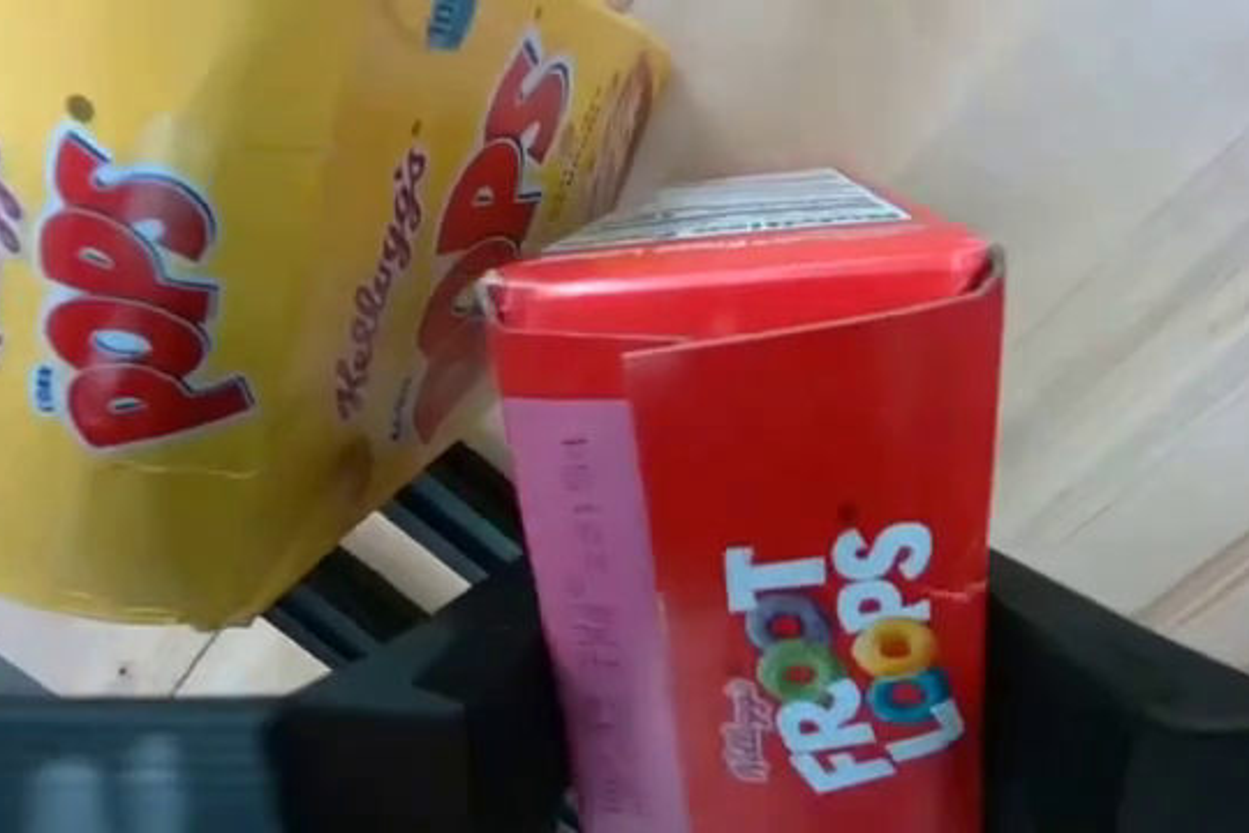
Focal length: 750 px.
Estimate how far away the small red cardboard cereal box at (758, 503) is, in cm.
6.5
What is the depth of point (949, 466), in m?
0.063
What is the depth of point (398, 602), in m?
0.219
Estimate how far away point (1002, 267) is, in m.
0.061
